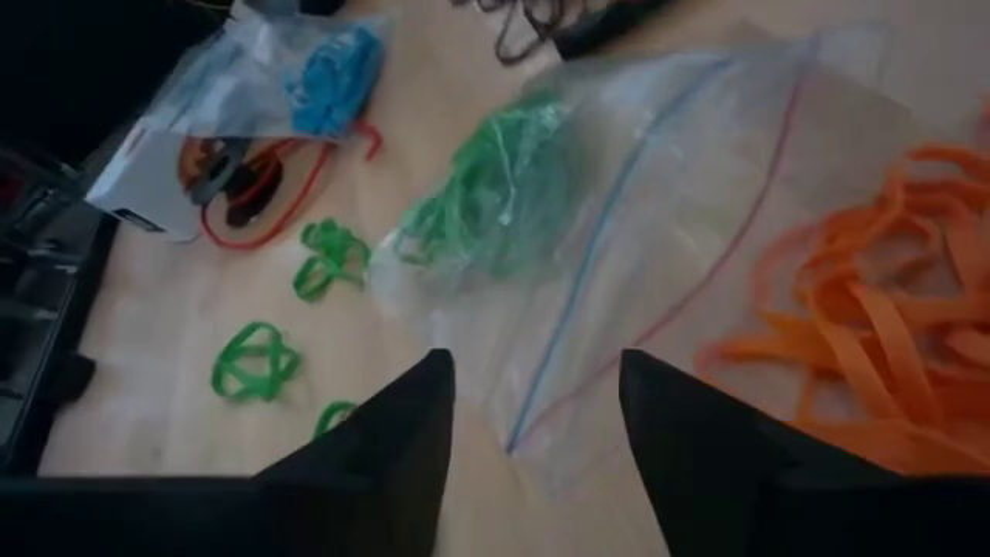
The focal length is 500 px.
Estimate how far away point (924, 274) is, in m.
0.132
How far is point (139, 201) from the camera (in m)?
0.404
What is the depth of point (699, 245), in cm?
17.7
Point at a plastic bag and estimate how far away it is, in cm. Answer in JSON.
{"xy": [682, 118], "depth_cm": 20.8}
